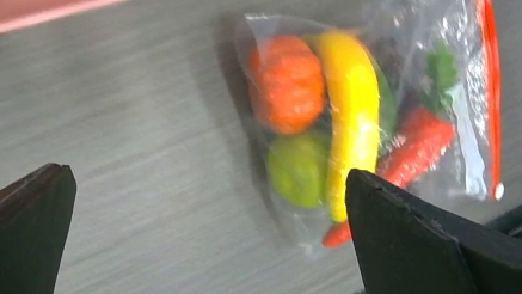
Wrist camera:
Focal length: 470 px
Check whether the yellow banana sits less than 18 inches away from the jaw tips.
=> Yes.
